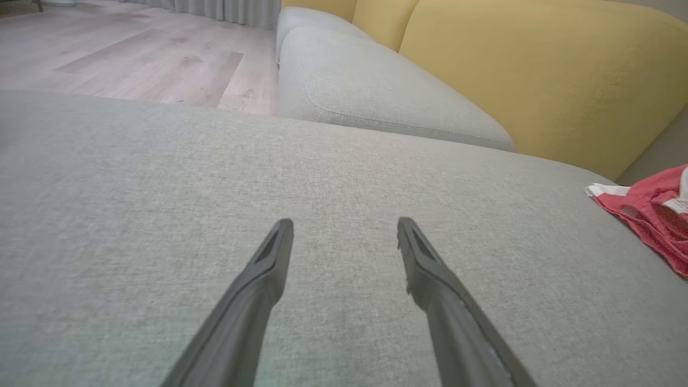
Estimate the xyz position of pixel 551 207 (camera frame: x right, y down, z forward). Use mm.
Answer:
(224, 3, 277)

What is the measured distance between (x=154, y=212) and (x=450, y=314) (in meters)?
0.167

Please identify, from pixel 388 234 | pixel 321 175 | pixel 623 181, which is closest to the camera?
pixel 388 234

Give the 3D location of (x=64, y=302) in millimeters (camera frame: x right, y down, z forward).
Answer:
(-122, 43, 107)

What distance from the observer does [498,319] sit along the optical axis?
0.152 metres

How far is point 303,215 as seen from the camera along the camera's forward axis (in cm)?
18.0

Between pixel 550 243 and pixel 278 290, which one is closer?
pixel 278 290

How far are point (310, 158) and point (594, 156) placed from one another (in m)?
0.745

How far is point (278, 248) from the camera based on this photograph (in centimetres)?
8.7

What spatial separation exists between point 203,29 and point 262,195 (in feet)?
9.613

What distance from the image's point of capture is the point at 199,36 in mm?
2072

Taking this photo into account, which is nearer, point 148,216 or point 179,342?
point 179,342

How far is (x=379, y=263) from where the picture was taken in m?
0.163

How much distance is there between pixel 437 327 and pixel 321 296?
0.078 meters

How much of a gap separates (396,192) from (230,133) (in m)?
0.168

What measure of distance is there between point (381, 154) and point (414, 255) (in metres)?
0.215

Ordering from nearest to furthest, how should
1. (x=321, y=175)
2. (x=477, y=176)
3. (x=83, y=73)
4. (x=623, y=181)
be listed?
(x=321, y=175), (x=477, y=176), (x=623, y=181), (x=83, y=73)

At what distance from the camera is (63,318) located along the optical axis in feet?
0.338

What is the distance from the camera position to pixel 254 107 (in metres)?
1.250

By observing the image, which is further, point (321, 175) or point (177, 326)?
point (321, 175)

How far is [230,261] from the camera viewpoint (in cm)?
14.1

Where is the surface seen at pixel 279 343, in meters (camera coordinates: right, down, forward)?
(-0.029, 0.062, 0.117)

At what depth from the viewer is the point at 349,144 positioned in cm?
29.0
